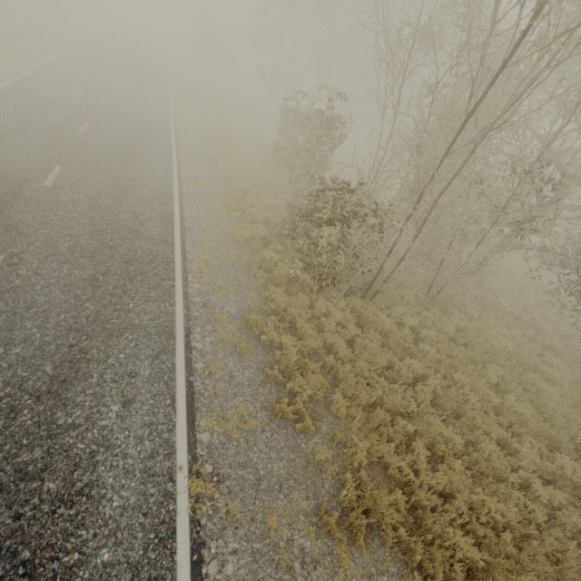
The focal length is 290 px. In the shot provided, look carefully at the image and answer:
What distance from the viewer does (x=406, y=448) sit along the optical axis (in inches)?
259

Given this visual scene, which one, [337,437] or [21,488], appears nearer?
[21,488]

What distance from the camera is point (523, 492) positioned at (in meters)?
6.26

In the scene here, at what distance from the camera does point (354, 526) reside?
4.88 meters

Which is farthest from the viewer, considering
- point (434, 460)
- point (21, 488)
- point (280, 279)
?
point (280, 279)

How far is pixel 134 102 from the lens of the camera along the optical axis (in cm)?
1769

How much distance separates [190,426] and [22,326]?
3586 mm

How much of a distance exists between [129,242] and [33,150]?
19.0ft

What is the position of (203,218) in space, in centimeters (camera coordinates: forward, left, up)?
(1076, 321, 267)

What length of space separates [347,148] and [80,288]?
27.8 m

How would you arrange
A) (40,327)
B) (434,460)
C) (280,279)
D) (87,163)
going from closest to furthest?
1. (40,327)
2. (434,460)
3. (280,279)
4. (87,163)

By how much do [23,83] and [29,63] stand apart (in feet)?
16.5

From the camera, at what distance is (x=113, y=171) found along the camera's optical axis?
10609mm

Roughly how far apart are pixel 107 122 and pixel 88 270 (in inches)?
438

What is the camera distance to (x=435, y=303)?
36.6 feet

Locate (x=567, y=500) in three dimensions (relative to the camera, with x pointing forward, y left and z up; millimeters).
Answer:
(6719, -6414, -4861)

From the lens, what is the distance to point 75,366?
5125mm

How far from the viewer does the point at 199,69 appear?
33.8m

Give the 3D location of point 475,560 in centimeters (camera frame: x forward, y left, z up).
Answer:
(502, -319, -467)

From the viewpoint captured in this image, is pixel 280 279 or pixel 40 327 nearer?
pixel 40 327

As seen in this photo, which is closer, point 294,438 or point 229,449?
point 229,449

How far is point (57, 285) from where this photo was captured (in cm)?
621
